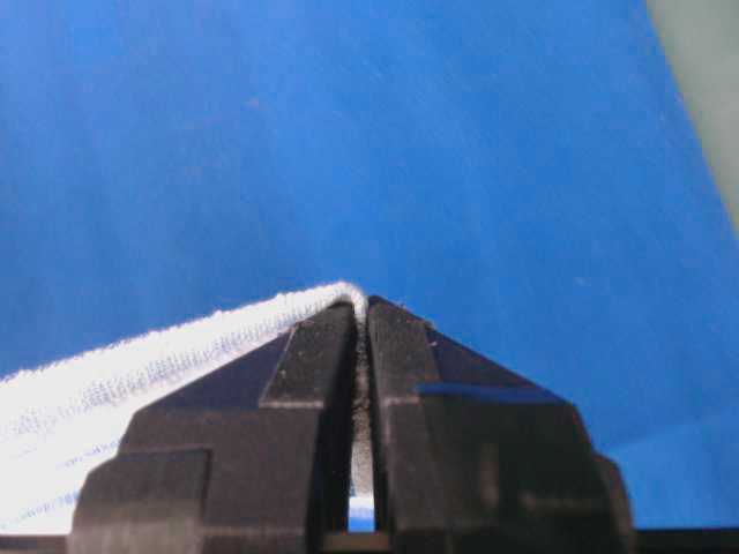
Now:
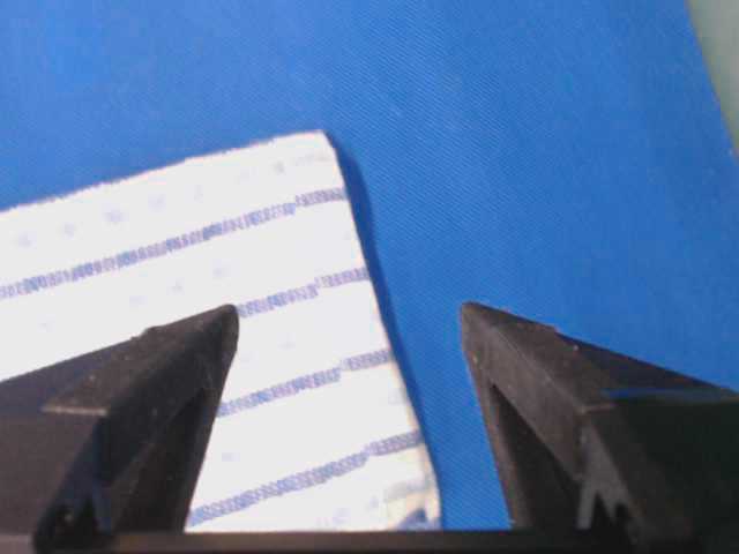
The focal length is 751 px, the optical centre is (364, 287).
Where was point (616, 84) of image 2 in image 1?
[572, 52]
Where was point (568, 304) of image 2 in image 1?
[535, 245]
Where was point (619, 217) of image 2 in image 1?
[578, 168]
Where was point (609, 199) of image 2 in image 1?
[568, 152]
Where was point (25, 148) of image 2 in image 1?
[47, 125]
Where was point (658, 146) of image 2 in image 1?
[612, 104]
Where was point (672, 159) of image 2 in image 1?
[625, 116]
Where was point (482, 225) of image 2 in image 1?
[454, 179]
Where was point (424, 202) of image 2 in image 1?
[402, 161]
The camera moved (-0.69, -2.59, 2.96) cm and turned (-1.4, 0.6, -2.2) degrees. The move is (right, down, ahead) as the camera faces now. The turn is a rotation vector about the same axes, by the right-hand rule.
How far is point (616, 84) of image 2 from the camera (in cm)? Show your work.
Match in image 1: (572, 52)
Lens distortion: small
With the camera's turn undone = (572, 52) rotated by (1.4, -0.6, 2.2) degrees = (574, 40)
Parallax in y = 40 - 84 = -44 px
Pixels from centre = 40 - 287 = -247 px
Depth = (focal length × move down - pixels from centre × move ahead) / parallax = (751 × (-2.59) - (-247) × 2.96) / (-44) = (-1945.09 - (-731.12)) / (-44) = -1213.97 / (-44) = 27.6 cm
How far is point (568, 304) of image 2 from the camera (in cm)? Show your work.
Match in image 1: (535, 245)
Lens distortion: small
With the camera's turn undone = (535, 245) rotated by (1.4, -0.6, 2.2) degrees = (529, 233)
Parallax in y = 233 - 304 = -71 px
Pixels from centre = 233 - 287 = -54 px
Depth = (focal length × move down - pixels from centre × move ahead) / parallax = (751 × (-2.59) - (-54) × 2.96) / (-71) = (-1945.09 - (-159.84)) / (-71) = -1785.25 / (-71) = 25.1 cm
